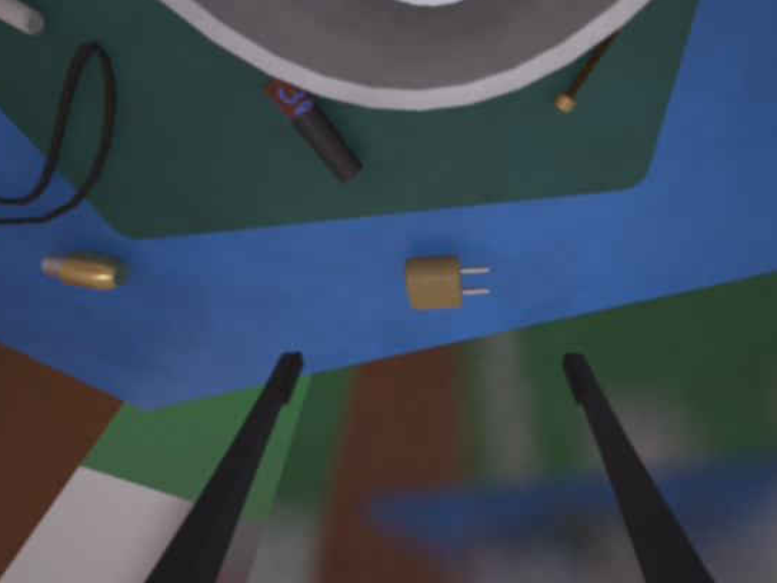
(1) How long is a straight line from the fingertips to the charger at pixel (439, 282)?
A: 0.081 m B: 0.127 m
Solution: A
(2) How much does the wrist need to advance for the fingertips to be even with the battery?
A: 0.071 m B: 0.049 m C: 0.103 m D: 0.033 m
Solution: A
(3) If you want to line up with the bolt, is it a left or a right move?
A: left B: right
Solution: B
(4) If the hand keeps moving straight where it points, how far until the fingertips are level with the bolt?
A: 0.111 m B: 0.073 m
Solution: B
(5) which closer to fingertip, the plug at pixel (86, 269) or pixel (597, 70)
A: the plug at pixel (86, 269) B: pixel (597, 70)
Solution: B
(6) left/right distance from the fingertips to the battery
A: 0.052 m right B: 0.052 m left
Solution: B
